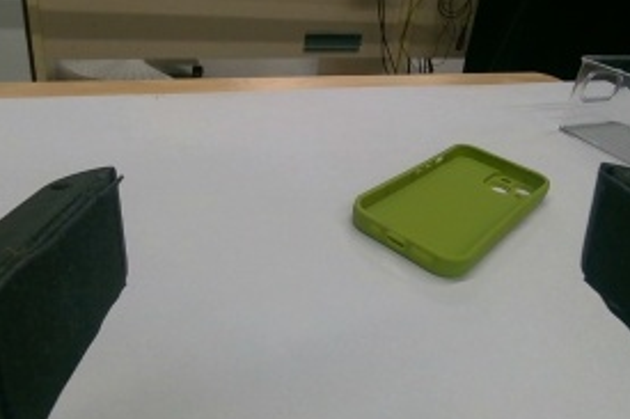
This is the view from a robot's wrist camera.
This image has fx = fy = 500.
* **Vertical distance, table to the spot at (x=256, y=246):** 0 mm
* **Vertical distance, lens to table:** 164 mm
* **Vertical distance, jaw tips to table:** 108 mm
